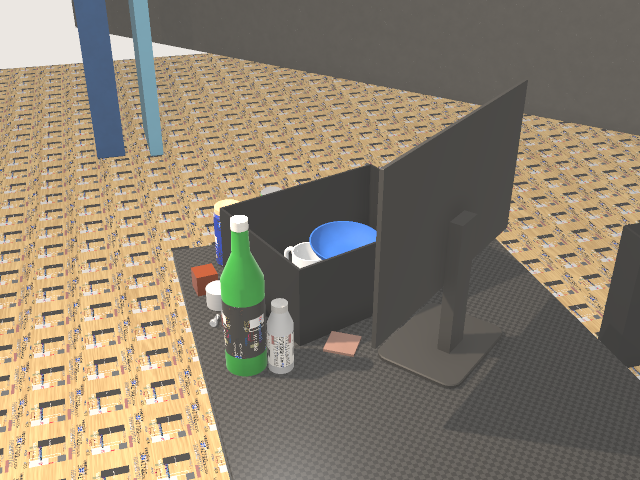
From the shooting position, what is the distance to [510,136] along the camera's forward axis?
4.656ft

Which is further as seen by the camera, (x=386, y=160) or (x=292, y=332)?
(x=386, y=160)

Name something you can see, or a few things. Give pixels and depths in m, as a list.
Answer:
- bottle (243,305): 1.299 m

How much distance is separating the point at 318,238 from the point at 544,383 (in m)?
0.529

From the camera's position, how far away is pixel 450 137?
120.1 cm

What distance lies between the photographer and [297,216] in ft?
5.608

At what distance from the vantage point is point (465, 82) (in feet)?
16.112

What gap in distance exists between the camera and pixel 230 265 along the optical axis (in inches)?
50.59

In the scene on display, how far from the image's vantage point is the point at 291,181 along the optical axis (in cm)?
390.4

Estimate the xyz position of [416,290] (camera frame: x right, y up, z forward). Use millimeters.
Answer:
(161, -84, 1271)

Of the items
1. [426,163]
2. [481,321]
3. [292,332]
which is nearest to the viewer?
[426,163]

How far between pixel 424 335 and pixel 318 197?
43.1 cm

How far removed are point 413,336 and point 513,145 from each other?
16.17 inches

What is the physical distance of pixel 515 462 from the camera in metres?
1.195

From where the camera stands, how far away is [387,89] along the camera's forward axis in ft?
17.039

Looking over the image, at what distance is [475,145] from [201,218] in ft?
7.865

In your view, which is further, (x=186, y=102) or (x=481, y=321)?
(x=186, y=102)

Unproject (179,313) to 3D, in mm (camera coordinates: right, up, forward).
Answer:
(-531, -278, 2879)
